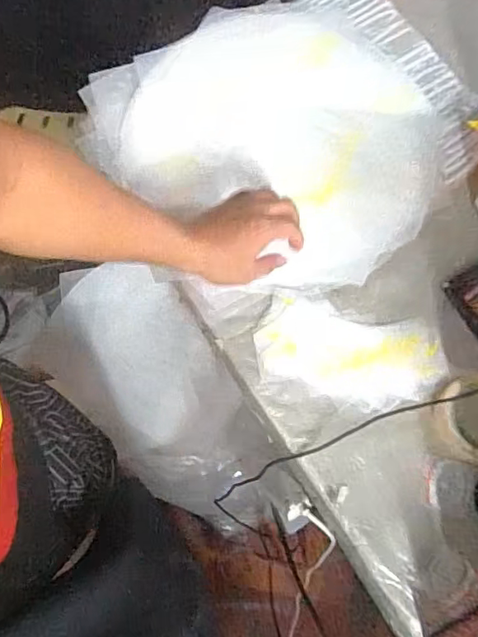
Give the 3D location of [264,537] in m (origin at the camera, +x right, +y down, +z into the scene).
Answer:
(0.055, 0.541, 1.255)

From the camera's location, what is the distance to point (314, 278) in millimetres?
646

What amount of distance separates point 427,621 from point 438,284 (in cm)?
37.0

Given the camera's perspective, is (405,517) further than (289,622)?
No

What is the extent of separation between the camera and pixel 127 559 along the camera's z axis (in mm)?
438

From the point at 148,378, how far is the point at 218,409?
135 millimetres

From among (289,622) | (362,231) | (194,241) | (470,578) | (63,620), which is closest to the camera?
(63,620)

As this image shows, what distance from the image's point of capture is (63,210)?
1.219ft

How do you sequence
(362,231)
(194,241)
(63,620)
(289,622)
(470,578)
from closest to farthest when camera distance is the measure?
(63,620) → (194,241) → (470,578) → (362,231) → (289,622)

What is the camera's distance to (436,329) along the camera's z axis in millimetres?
653

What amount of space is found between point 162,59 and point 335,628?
3.955 feet

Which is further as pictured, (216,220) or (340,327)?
(340,327)

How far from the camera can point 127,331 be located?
918 millimetres

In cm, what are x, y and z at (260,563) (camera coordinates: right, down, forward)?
(4.4, 60.0, 124.0)

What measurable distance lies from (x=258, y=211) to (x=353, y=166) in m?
0.221

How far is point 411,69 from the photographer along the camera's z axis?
76.3 cm

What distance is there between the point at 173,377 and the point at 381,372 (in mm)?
413

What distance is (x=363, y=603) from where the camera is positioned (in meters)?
1.174

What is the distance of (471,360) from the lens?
64.3 centimetres

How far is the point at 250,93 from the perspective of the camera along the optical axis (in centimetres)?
71.9

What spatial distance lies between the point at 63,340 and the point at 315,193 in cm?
47.8

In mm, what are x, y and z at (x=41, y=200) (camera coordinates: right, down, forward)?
(-138, -79, 353)

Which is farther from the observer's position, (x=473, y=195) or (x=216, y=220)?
(x=473, y=195)
